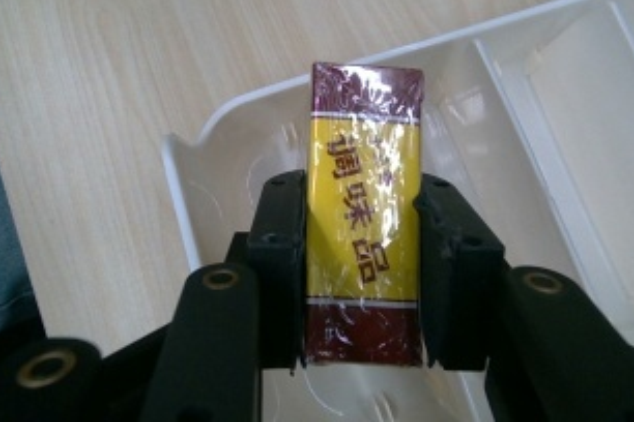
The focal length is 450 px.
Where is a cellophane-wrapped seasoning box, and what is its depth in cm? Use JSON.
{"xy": [363, 158], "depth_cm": 9.4}
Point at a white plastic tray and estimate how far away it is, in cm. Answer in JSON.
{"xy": [587, 106], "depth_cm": 20.0}
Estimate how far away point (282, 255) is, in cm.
7.3
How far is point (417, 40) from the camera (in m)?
0.232
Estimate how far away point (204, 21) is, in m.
0.232
